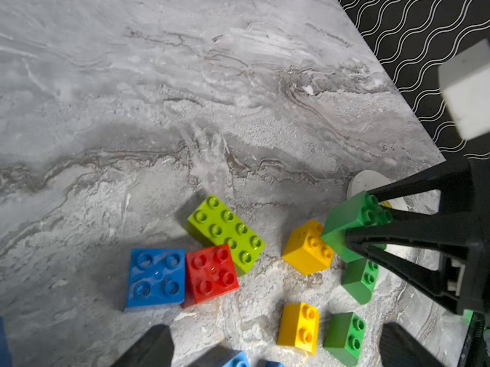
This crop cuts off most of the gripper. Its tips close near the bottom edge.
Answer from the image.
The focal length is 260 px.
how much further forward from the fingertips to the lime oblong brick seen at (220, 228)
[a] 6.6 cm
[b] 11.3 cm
[b] 11.3 cm

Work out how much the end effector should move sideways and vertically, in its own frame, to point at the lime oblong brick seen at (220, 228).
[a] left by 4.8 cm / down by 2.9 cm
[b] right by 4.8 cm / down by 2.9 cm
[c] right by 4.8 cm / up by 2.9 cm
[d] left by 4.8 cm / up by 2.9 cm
[a] left by 4.8 cm / down by 2.9 cm

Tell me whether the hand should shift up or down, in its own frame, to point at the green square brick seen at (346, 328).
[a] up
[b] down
[b] down

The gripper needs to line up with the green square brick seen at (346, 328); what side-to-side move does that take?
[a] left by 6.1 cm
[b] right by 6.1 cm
[b] right by 6.1 cm

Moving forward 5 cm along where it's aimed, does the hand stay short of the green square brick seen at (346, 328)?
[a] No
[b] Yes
[b] Yes

